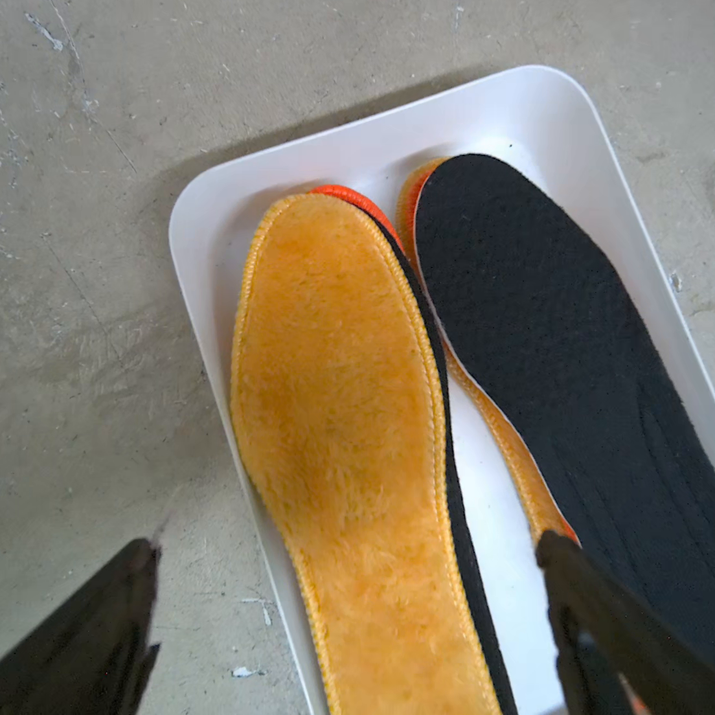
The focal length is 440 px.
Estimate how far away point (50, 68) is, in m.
0.22
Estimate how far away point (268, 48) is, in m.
0.23
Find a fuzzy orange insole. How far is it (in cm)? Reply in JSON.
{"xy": [337, 392], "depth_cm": 16.7}
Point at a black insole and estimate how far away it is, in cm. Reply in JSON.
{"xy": [548, 338], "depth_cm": 18.6}
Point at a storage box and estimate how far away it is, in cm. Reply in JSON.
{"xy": [522, 117], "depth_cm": 21.8}
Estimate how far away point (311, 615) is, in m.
0.16
